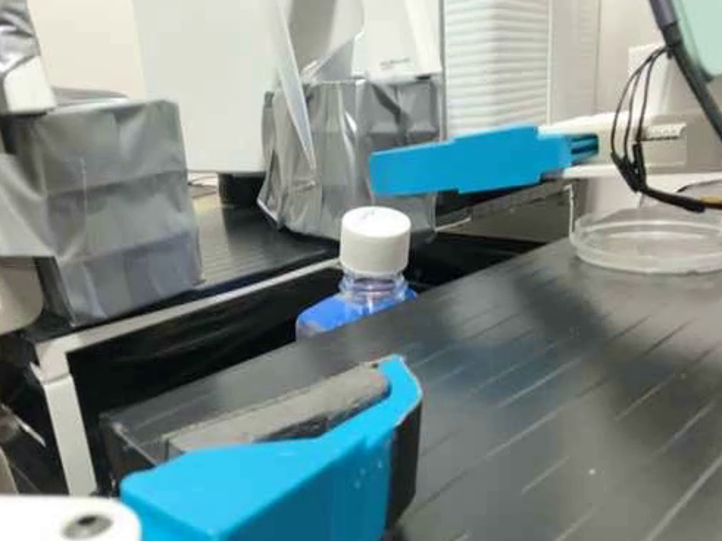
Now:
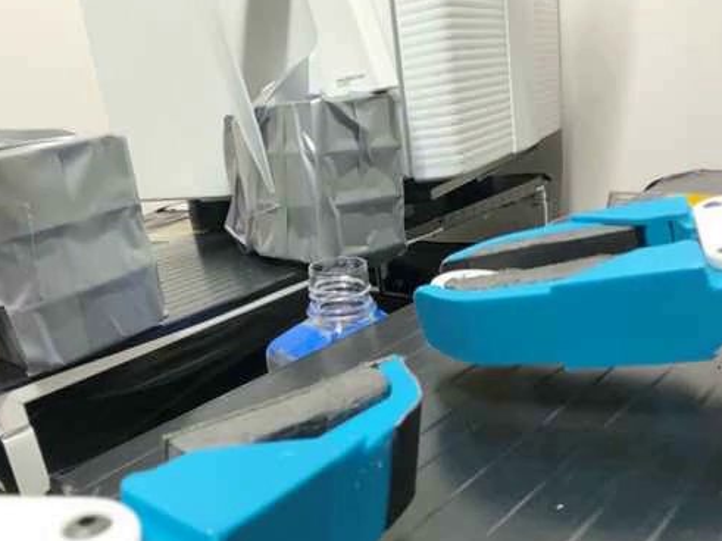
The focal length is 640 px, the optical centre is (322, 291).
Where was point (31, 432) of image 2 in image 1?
[70, 381]
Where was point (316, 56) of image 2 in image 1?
[362, 38]
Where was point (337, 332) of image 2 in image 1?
[368, 307]
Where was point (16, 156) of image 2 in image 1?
[76, 113]
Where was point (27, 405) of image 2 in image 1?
[69, 353]
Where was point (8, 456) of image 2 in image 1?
[47, 401]
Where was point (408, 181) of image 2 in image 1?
hidden
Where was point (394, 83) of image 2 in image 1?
[437, 69]
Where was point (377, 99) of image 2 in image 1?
[419, 84]
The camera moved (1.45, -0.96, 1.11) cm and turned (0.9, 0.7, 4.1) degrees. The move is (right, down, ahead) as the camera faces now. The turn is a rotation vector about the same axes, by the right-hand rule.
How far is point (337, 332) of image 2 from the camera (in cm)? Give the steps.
Match in image 1: (368, 307)
Lens distortion: small
Without the rotation = (368, 307) rotated by (-0.9, -0.7, -4.1) degrees = (362, 314)
Shift in x = 362 - 337 = 25 px
Pixels from centre = 362 - 322 = 40 px
Depth = (focal length · move right - pixels from centre · move ahead) / shift = (640 · 1.45 - 40 · 1.11) / 25 = (928 - 44.4) / 25 = 883.6 / 25 = 35.3 cm
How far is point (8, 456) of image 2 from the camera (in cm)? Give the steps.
Match in image 1: (47, 401)
Lens distortion: small
Without the rotation = (47, 401) rotated by (-0.9, -0.7, -4.1) degrees = (46, 432)
Shift in x = 46 - 8 = 38 px
Pixels from centre = 46 - 322 = -276 px
Depth = (focal length · move right - pixels from centre · move ahead) / shift = (640 · 1.45 - (-276) · 1.11) / 38 = (928 - (-306.36)) / 38 = 1234.36 / 38 = 32.5 cm
